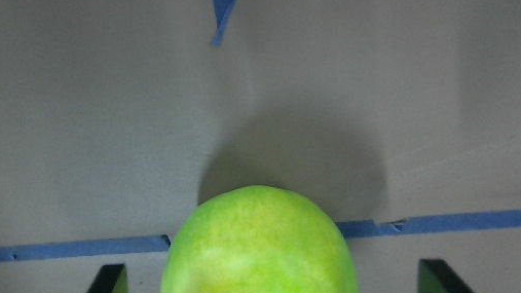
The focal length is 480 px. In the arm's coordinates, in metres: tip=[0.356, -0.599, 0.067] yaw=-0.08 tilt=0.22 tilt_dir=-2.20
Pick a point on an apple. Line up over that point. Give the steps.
Apple: at (260, 271)
Where the gripper would land: (272, 236)
Error right in the picture ≈ -0.004 m
Error up in the picture ≈ -0.010 m
Picture right, in the arm's axes = (cos(yaw), sin(yaw)) = (cos(-0.08), sin(-0.08)) = (0.997, -0.080)
Picture up, in the arm's axes = (-sin(yaw), cos(yaw)) = (0.080, 0.997)
Move = error right × picture right + error up × picture up = -0.004 × (0.997, -0.080) + (-0.010) × (0.080, 0.997) = (-0.005, -0.010) m
Goal = tip + move = (0.356, -0.599) + (-0.005, -0.010) = (0.351, -0.609) m
Distance to move = √((-0.005)² + (-0.010)²) = 0.011 m
Lined up before moving (within 0.02 m)? 0.011 < 0.02, so yes
